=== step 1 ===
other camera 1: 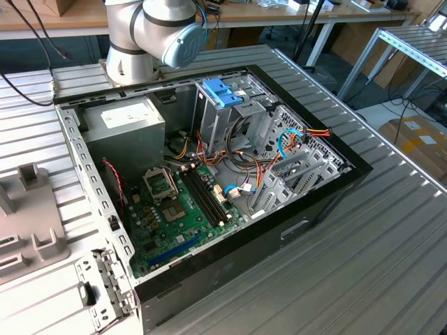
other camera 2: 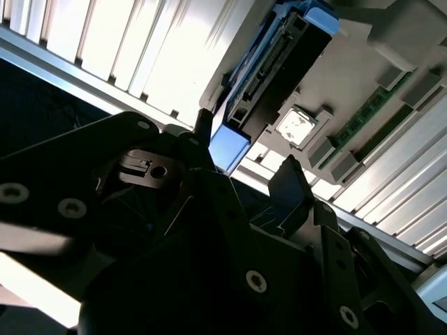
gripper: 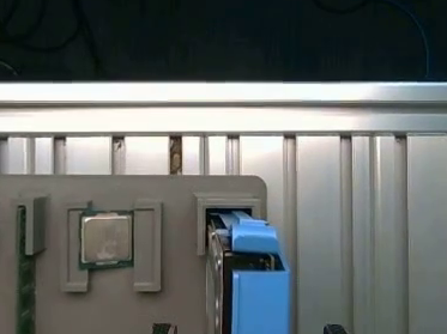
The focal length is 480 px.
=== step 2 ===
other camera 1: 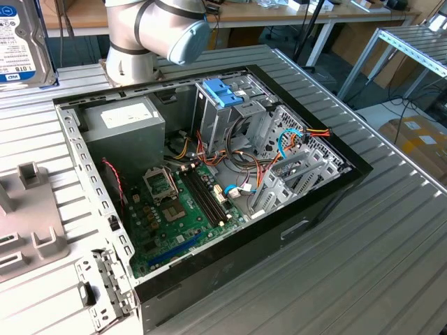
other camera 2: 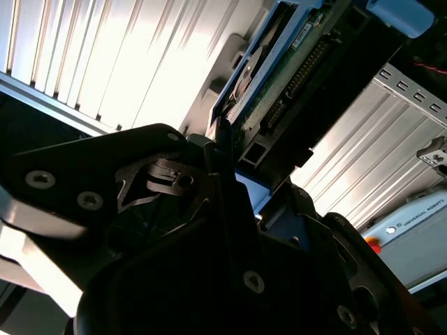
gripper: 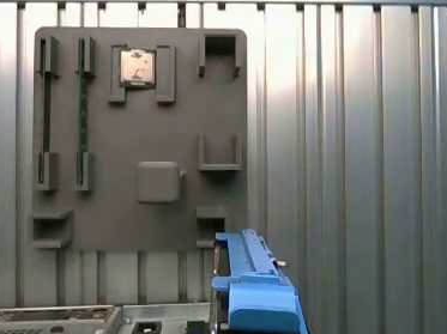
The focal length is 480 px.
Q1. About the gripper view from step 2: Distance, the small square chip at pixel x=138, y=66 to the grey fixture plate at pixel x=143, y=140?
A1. 2.8 in.

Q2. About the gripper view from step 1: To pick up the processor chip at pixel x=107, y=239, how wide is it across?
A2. 1.3 in.

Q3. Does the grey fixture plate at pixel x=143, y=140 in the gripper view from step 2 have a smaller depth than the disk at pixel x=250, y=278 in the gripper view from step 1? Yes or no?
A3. No.

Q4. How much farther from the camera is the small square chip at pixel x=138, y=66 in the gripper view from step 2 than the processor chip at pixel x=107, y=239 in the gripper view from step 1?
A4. 5.8 in.

